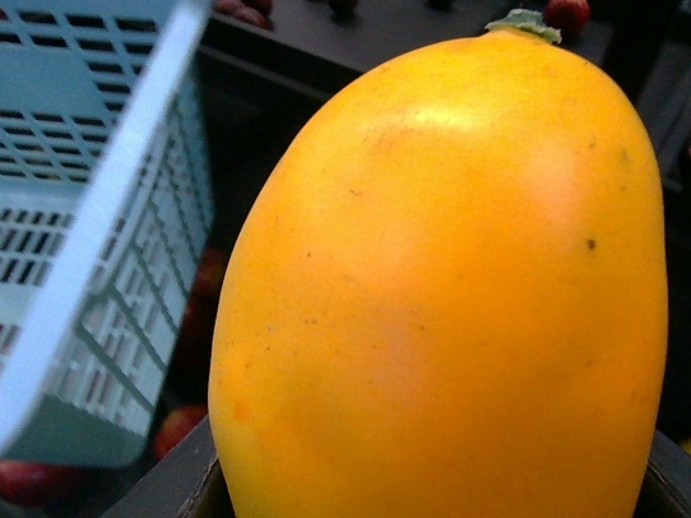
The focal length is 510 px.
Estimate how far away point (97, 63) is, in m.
0.33
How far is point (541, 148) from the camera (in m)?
0.06
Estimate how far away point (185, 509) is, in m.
0.06
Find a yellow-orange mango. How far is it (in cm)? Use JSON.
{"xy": [441, 311], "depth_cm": 5.9}
